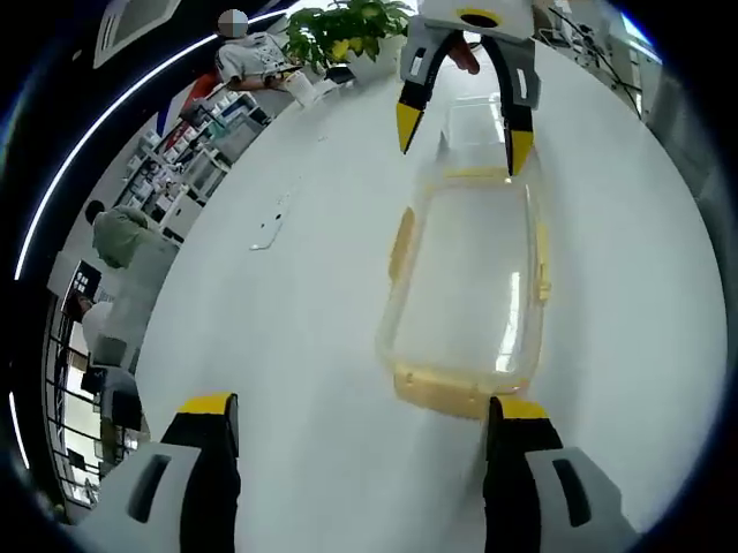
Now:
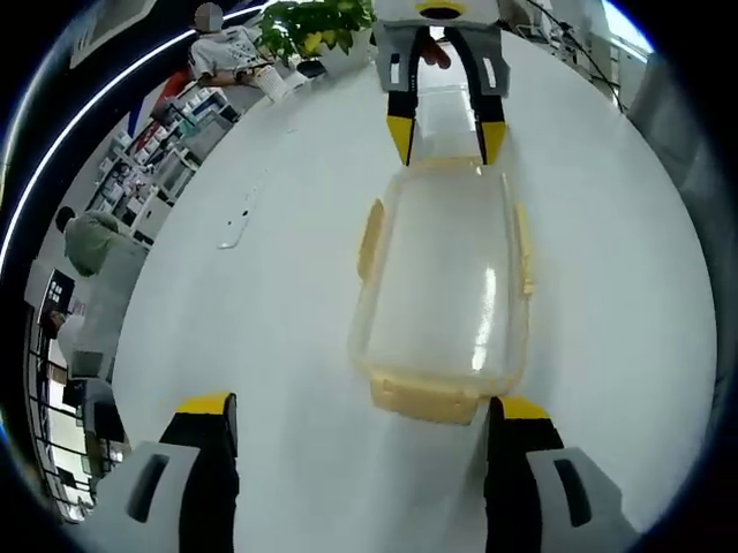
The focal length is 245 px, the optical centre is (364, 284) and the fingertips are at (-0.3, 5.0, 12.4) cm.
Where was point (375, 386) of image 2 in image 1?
[398, 379]
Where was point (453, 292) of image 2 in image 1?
[476, 295]
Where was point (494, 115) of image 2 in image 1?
[523, 125]
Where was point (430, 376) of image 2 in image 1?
[449, 371]
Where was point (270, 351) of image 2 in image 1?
[298, 350]
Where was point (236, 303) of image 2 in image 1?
[267, 303]
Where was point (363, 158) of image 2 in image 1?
[394, 167]
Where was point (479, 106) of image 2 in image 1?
[509, 114]
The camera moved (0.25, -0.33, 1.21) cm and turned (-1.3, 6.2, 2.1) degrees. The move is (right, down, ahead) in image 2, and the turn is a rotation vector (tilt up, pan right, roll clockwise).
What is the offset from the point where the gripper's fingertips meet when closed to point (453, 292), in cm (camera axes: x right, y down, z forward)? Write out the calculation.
Match in image 1: (476, 295)
Lens distortion: small
With the camera's turn undone = (476, 295) rotated by (1.3, -6.2, -2.1) degrees = (446, 286)
Disparity in x = 446 − 453 = -7 px, too small to triangulate
Estimated depth ≈ 15.0 cm
Right of the camera ≈ 5.7 cm
Down from the camera ≈ 0.5 cm
Offset = (right, down, depth) − fingertips = (5.7, 0.5, 15.0) − (-0.3, 5.0, 12.4) = (6.0, -4.5, 2.6) cm
Between the fingers? no
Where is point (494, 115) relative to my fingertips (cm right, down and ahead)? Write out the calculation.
Match in image 1: (523, 125)
Lens distortion: too large to triangulate
Estimated depth ≈ 13.4 cm
Right of the camera ≈ 9.9 cm
Down from the camera ≈ -13.0 cm
Offset = (right, down, depth) − fingertips = (9.9, -13.0, 13.4) − (-0.3, 5.0, 12.4) = (10.2, -18.0, 1.0) cm
Between the fingers? no
